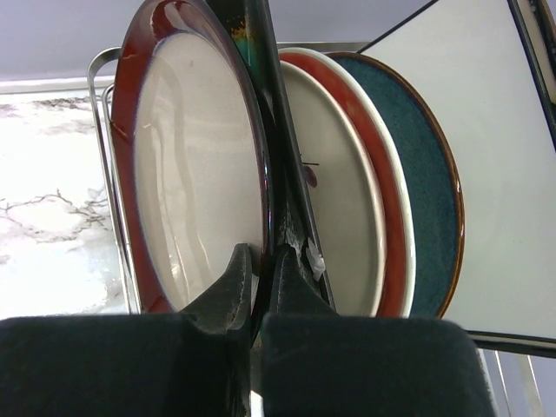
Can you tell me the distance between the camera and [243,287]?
97 millimetres

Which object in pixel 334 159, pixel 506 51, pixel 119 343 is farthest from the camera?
pixel 506 51

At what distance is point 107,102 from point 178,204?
0.163m

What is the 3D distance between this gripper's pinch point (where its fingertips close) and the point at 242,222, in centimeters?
2.3

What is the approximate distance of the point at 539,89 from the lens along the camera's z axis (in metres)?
0.184

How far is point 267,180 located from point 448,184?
0.095 metres

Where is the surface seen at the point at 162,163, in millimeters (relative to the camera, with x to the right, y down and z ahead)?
(-80, -32, 232)

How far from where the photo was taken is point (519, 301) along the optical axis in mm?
209

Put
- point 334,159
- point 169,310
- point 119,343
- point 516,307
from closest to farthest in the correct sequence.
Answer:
1. point 119,343
2. point 334,159
3. point 516,307
4. point 169,310

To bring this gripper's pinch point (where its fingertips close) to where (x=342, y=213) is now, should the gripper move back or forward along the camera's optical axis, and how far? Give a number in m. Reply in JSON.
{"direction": "forward", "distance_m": 0.021}

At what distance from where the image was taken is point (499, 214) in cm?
21.1

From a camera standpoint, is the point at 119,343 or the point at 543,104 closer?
the point at 119,343

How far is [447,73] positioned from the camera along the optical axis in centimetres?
21.4

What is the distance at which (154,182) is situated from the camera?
0.810ft

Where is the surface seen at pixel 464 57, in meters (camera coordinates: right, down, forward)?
(0.112, -0.093, 0.206)

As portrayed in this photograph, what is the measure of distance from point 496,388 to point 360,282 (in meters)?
0.372

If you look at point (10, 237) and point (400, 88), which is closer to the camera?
point (400, 88)

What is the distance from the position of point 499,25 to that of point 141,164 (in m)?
0.244

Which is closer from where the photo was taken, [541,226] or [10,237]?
[541,226]

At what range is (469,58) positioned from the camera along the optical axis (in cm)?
20.4

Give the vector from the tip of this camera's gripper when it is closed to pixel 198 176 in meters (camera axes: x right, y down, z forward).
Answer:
(-0.042, -0.039, 0.050)

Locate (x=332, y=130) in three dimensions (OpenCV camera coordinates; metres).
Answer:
(0.025, -0.038, 0.165)

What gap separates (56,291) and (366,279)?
0.269m

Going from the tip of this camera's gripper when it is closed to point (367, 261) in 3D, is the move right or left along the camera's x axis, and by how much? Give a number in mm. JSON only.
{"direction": "right", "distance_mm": 48}

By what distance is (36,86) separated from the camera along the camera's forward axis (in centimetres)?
31.0

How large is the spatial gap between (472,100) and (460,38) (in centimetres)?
3.7

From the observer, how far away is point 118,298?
305 mm
